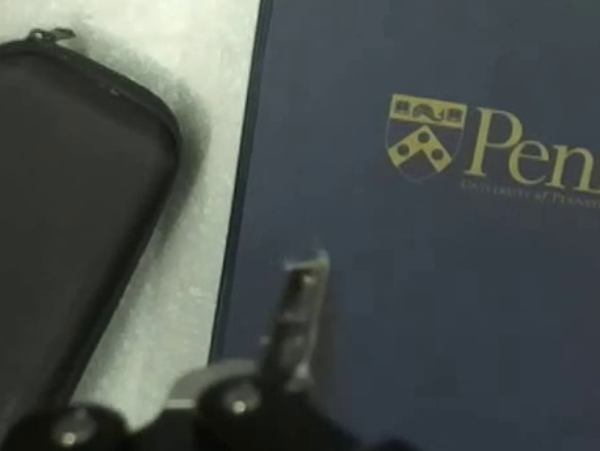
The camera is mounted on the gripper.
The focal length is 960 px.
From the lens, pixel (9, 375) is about 50.2cm away.
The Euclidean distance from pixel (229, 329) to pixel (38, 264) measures 9.7cm.
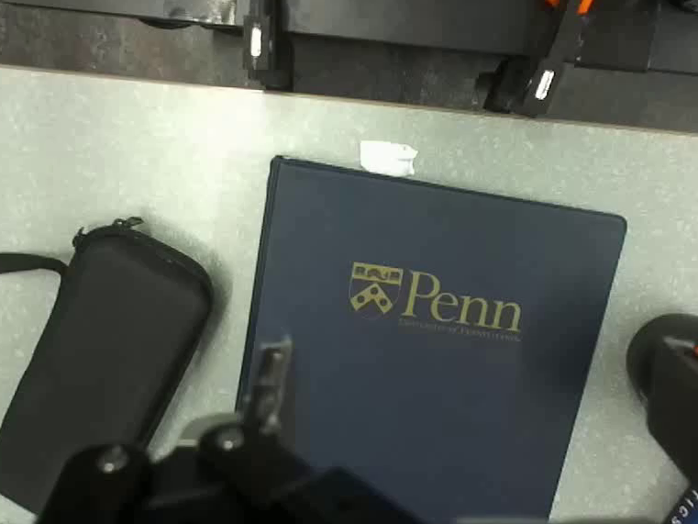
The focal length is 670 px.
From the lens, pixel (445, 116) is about 48.5cm away.
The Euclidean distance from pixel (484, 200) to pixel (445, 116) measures 6.7cm.
